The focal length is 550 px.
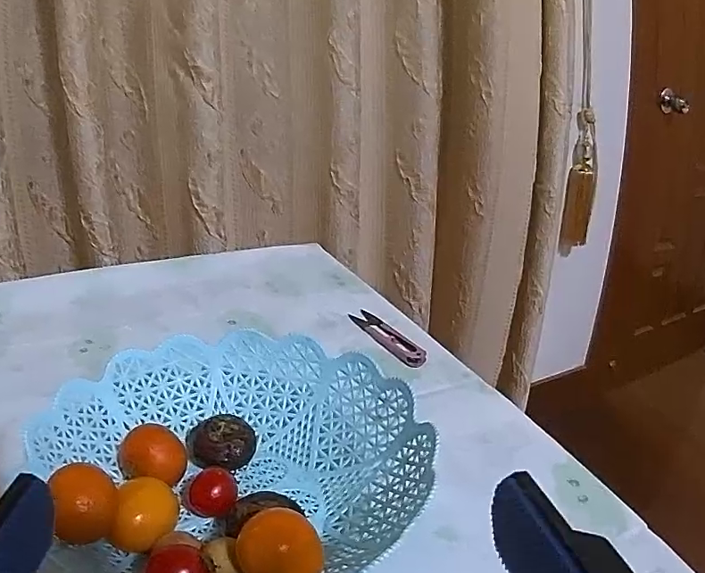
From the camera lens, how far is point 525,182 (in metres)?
0.958

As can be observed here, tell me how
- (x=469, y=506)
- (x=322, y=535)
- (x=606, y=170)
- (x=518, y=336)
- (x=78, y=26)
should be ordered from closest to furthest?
1. (x=322, y=535)
2. (x=469, y=506)
3. (x=78, y=26)
4. (x=518, y=336)
5. (x=606, y=170)

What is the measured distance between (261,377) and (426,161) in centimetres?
62.6

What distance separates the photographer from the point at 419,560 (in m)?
0.255

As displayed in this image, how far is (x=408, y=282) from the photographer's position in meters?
0.976

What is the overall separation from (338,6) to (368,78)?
12.7 cm

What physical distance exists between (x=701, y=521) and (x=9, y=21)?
1.859m

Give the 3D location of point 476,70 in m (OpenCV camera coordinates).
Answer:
(0.221, -0.366, 0.873)

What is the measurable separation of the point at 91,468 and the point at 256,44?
28.60 inches

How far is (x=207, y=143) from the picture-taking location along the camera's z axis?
709 mm

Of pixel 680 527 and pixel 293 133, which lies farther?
pixel 680 527

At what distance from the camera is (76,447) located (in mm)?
272

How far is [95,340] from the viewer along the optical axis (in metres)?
0.441

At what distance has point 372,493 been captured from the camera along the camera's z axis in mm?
276

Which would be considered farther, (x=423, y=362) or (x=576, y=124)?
(x=576, y=124)

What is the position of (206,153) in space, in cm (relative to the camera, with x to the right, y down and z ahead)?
(-19.4, -18.3, 71.5)

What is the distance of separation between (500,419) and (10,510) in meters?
0.339

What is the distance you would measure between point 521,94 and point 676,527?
1146mm

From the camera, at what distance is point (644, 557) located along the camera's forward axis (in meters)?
0.250

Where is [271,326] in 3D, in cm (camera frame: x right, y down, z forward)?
(-7.1, 3.5, 48.1)

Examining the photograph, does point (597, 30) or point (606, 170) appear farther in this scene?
point (606, 170)

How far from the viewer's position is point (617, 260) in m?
1.456

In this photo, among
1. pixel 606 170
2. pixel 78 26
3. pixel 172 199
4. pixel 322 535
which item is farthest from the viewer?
pixel 606 170
